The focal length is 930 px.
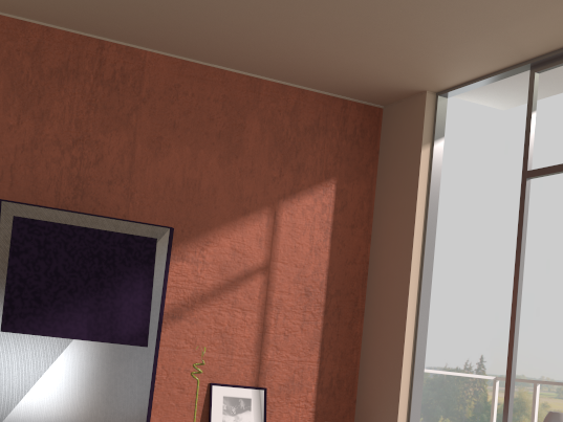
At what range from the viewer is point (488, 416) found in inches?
896

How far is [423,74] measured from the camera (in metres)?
6.78

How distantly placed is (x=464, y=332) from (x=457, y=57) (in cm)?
1771

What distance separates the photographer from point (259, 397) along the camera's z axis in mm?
6832

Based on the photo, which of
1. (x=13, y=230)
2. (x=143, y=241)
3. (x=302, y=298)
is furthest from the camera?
(x=302, y=298)

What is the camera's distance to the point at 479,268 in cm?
2347

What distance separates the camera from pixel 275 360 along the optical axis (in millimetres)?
6952

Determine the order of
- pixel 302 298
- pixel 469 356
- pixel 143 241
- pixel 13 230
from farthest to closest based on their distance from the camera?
pixel 469 356 → pixel 302 298 → pixel 143 241 → pixel 13 230

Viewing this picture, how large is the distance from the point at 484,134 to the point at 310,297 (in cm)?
1781

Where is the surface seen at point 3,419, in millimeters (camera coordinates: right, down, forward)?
(-1696, 1271, 5525)

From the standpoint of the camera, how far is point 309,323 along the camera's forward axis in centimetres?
712

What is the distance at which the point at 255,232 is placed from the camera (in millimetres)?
6987

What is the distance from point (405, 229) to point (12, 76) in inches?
120

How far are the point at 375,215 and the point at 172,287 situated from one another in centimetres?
181

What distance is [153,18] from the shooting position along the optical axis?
6.14 meters

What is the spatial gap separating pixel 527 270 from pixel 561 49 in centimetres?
1789

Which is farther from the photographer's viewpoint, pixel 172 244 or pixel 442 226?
pixel 442 226

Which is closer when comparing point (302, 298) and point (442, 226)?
point (302, 298)

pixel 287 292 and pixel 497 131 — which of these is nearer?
pixel 287 292

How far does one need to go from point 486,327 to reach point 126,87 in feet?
59.2

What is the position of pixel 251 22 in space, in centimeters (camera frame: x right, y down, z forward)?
(-20, -120, 606)

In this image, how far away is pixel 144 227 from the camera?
617cm

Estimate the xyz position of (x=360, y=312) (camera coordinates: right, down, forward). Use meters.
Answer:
(0.62, 0.80, 7.34)
